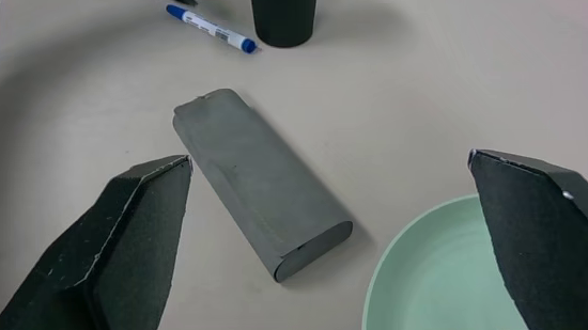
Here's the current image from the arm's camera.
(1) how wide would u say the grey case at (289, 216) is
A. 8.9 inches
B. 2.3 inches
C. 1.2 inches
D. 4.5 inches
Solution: B. 2.3 inches
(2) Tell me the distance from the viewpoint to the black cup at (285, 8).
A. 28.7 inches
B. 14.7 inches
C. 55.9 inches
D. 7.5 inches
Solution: B. 14.7 inches
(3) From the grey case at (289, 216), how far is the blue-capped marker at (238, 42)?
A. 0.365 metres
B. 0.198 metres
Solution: B. 0.198 metres
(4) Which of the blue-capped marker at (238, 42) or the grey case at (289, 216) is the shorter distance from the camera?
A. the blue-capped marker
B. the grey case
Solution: B. the grey case
